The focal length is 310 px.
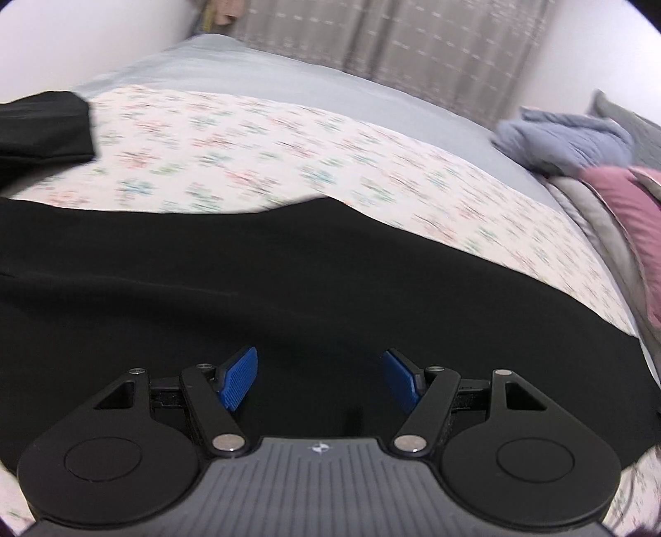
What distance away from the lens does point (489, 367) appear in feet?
0.716

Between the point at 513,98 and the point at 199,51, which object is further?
the point at 513,98

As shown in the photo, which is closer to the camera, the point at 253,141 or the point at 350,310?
the point at 350,310

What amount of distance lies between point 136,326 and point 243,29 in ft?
7.538

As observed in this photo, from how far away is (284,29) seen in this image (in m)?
1.554

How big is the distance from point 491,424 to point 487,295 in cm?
25.3

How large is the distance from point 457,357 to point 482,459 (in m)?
0.183

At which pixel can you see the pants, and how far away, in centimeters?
(289, 289), 21.7 centimeters

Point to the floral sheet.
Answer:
(289, 165)

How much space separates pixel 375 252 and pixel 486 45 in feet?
7.534

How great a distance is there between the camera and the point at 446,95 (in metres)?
1.785

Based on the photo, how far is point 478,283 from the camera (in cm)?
28.5

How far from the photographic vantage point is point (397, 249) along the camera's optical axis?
282mm

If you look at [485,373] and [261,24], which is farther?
[261,24]

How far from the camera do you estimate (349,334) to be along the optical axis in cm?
20.3

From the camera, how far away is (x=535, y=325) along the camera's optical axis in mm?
273

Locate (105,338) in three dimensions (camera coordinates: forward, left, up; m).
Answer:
(0.152, 0.134, -0.036)

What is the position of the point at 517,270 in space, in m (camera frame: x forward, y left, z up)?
(0.337, -0.250, 0.013)

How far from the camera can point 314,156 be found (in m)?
0.386
